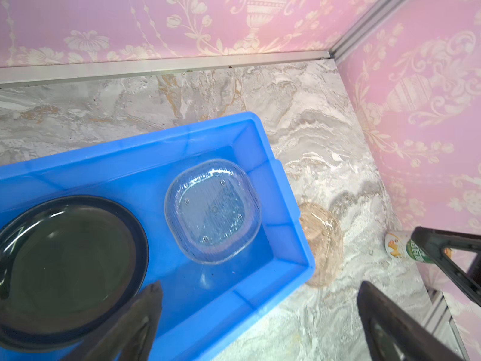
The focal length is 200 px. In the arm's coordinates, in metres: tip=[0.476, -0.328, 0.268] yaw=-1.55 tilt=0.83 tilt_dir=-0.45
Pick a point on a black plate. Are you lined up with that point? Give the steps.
Black plate: pixel (60, 268)
Spot straight below the gripper: (187, 253)
Offset right in the picture ≈ -0.137 m
Offset up in the picture ≈ -0.010 m
Picture right, in the arm's axes = (cos(yaw), sin(yaw)) = (cos(-1.55), sin(-1.55)) = (0.021, -1.000)
Picture up, in the arm's axes = (-sin(yaw), cos(yaw)) = (1.000, 0.021)
Move = offset right × picture right + offset up × picture up = -0.137 × (0.021, -1.000) + (-0.010) × (1.000, 0.021) = (-0.013, 0.137) m
Target = tip + move = (0.476, -0.328) + (-0.013, 0.137) = (0.463, -0.191) m
Length of the move = √((-0.013)² + 0.137²) = 0.138 m
Lined up (within 0.02 m)? 0.138 ≥ 0.02, so no
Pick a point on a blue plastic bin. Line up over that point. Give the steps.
Blue plastic bin: pixel (216, 298)
Spot straight below the gripper: (187, 253)
Offset right in the picture ≈ 0.052 m
Offset up in the picture ≈ -0.066 m
Picture right, in the arm's axes = (cos(yaw), sin(yaw)) = (cos(-1.55), sin(-1.55)) = (0.021, -1.000)
Picture up, in the arm's axes = (-sin(yaw), cos(yaw)) = (1.000, 0.021)
Move = offset right × picture right + offset up × picture up = 0.052 × (0.021, -1.000) + (-0.066) × (1.000, 0.021) = (-0.065, -0.053) m
Target = tip + move = (0.476, -0.328) + (-0.065, -0.053) = (0.411, -0.381) m
Length of the move = √((-0.065)² + (-0.053)²) = 0.084 m
Already lined up (within 0.02 m)? 0.084 ≥ 0.02, so no
